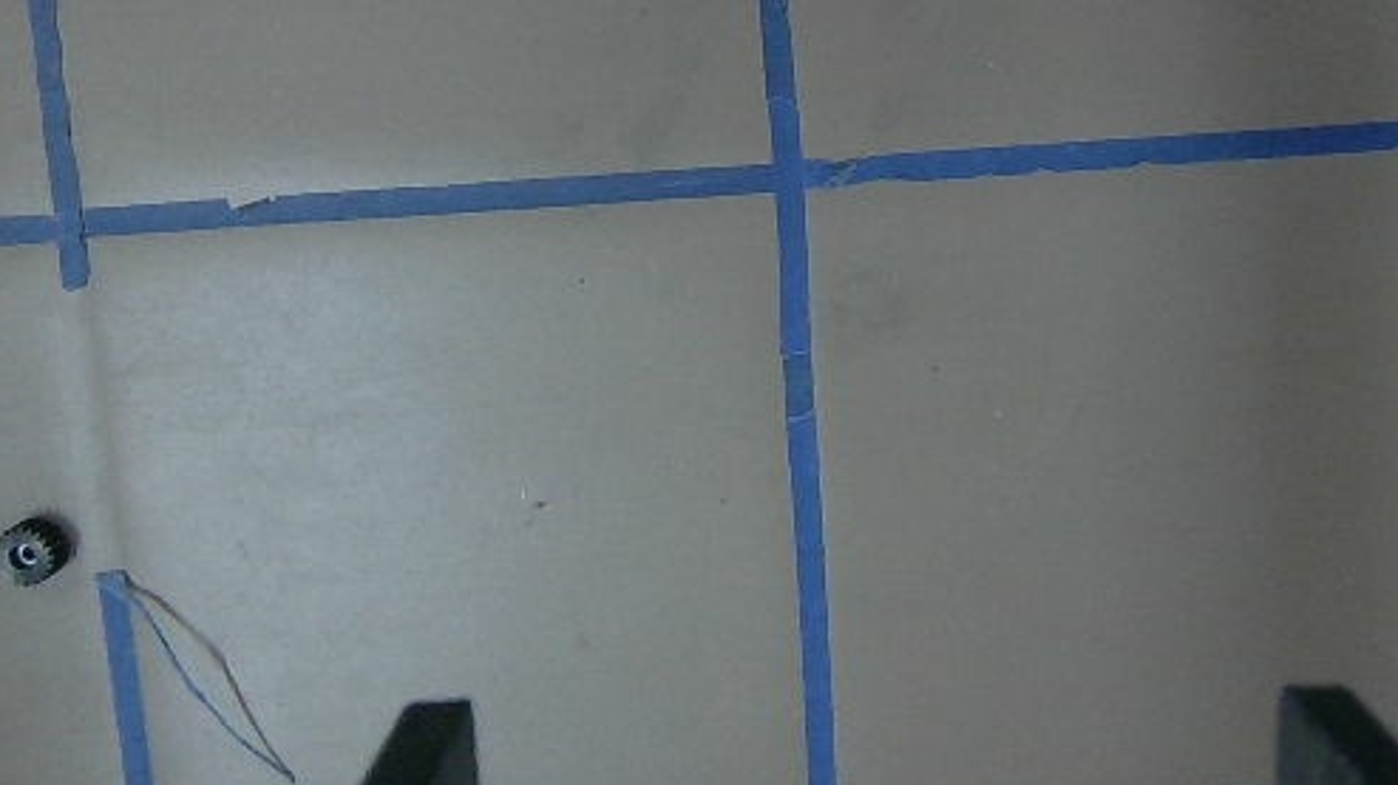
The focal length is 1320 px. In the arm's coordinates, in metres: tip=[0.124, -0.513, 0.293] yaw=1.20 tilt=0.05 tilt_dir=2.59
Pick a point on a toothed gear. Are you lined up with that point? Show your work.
Toothed gear: at (32, 548)
Going straight down, the gripper lands at: (801, 364)
Gap right in the picture ≈ -0.268 m
Gap up in the picture ≈ -0.057 m
Picture right, in the arm's axes = (cos(yaw), sin(yaw)) = (cos(1.20), sin(1.20)) = (0.362, 0.932)
Picture up, in the arm's axes = (-sin(yaw), cos(yaw)) = (-0.932, 0.362)
Move = gap right * picture right + gap up * picture up = -0.268 * (0.362, 0.932) + (-0.057) * (-0.932, 0.362) = (-0.044, -0.270) m
Goal = tip + move = (0.124, -0.513) + (-0.044, -0.270) = (0.080, -0.783) m
Length of the move = sqrt((-0.044)^2 + (-0.270)^2) = 0.274 m
Lined up (within 0.02 m)? 0.274 >= 0.02, so no
